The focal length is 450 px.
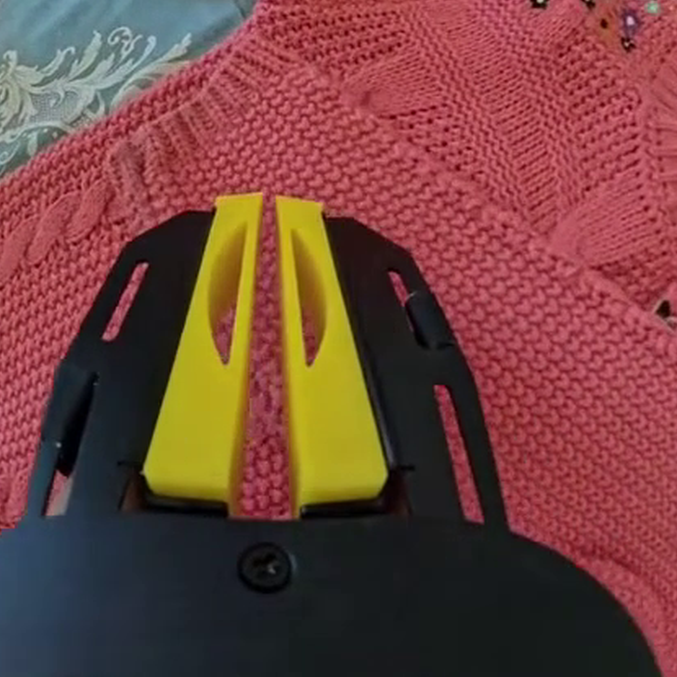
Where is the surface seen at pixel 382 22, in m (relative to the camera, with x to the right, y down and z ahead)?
(0.033, -0.186, 0.229)

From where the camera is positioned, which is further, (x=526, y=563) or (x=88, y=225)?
(x=88, y=225)

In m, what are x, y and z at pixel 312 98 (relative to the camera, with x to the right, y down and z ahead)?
(-0.012, -0.129, 0.223)

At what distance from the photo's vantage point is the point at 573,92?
8.50 inches

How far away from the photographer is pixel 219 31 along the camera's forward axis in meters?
0.254

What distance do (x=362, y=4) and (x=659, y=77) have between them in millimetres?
198

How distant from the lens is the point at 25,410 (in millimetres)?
245

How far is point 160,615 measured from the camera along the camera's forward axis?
4.7 centimetres

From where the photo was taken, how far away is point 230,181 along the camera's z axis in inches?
8.96

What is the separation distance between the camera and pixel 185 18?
0.839 ft

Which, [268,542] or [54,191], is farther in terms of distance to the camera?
[54,191]

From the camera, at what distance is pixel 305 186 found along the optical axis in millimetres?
222

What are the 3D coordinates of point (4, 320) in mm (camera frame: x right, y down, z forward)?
(-220, 0, 252)

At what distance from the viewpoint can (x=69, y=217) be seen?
9.69 inches

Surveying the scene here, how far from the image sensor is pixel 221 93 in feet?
0.752

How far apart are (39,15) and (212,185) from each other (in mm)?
262

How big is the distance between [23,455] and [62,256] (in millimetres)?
129

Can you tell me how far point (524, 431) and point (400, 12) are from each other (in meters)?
0.244

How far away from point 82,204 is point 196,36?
144mm

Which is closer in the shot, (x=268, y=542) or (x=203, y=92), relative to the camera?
(x=268, y=542)

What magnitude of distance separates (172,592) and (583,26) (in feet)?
1.005
